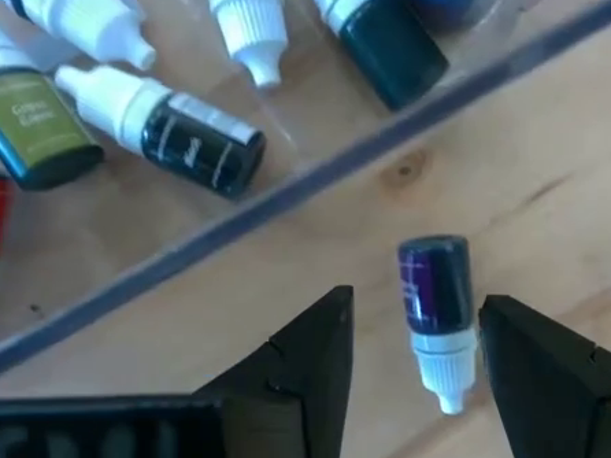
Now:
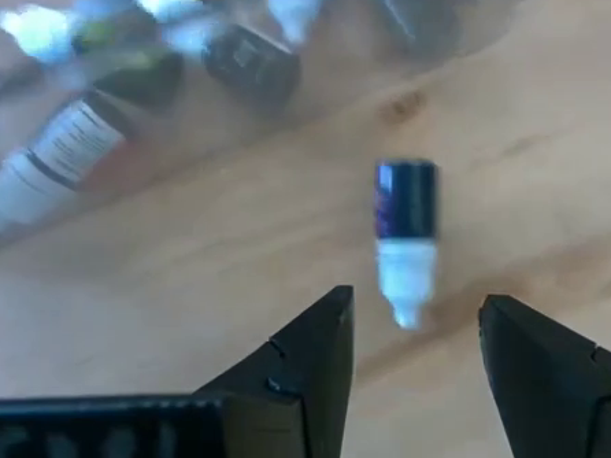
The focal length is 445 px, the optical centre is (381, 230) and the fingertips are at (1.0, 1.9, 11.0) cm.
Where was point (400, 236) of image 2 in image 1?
[440, 331]
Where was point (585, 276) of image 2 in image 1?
out of view
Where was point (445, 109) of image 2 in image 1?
[454, 164]
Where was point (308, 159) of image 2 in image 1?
[303, 244]
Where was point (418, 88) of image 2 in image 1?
[420, 145]
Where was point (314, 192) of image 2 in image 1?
[315, 280]
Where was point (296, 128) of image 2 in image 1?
[277, 214]
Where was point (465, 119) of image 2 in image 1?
[477, 172]
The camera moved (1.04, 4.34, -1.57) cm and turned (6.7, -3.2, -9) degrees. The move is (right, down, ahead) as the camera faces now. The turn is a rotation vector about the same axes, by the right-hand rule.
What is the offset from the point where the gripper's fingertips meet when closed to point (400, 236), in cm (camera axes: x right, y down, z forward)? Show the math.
Match in image 1: (440, 331)
Lens distortion: small
With the camera's turn undone = (440, 331) rotated by (-6.7, 3.2, 9) degrees = (446, 399)
Parallax in y = 399 - 236 = 163 px
Pixels from centre = 399 - 230 = 169 px
Depth = (focal length * move down - pixels from centre * move ahead) / parallax = (445 * 4.34 - 169 * (-1.57)) / 163 = (1931.3 - (-265.33)) / 163 = 2196.63 / 163 = 13.5 cm
Right of the camera = (x - centre x) * depth / focal length = (400 - 381) * 13.5 / 445 = 0.6 cm
Down from the camera = (y - centre y) * depth / focal length = (236 - 230) * 13.5 / 445 = 0.2 cm
Offset = (right, down, depth) - fingertips = (0.6, 0.2, 13.5) - (1.0, 1.9, 11.0) = (-0.4, -1.7, 2.5) cm
Between the fingers? no
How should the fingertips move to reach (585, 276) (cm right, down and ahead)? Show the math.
Match in image 1: out of view, so can't triangulate
Depth: about 15.3 cm
Right of the camera = (x - centre x) * depth / focal length = (585 - 381) * 15.3 / 445 = 7.0 cm
Down from the camera = (y - centre y) * depth / focal length = (276 - 230) * 15.3 / 445 = 1.6 cm
Offset = (right, down, depth) - fingertips = (7.0, 1.6, 15.3) - (1.0, 1.9, 11.0) = (6.0, -0.3, 4.3) cm
Between the fingers? no
